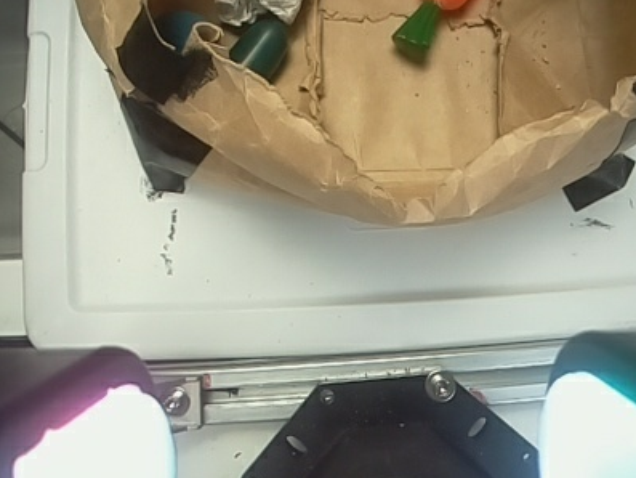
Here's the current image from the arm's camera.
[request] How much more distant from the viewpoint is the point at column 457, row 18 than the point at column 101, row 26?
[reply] 10.2 centimetres
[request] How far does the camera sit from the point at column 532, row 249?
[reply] 28.6 centimetres
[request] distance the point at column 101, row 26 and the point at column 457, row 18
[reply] 19.6 centimetres
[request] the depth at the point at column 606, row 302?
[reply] 28.2 centimetres
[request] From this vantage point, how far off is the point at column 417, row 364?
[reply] 28.8 centimetres
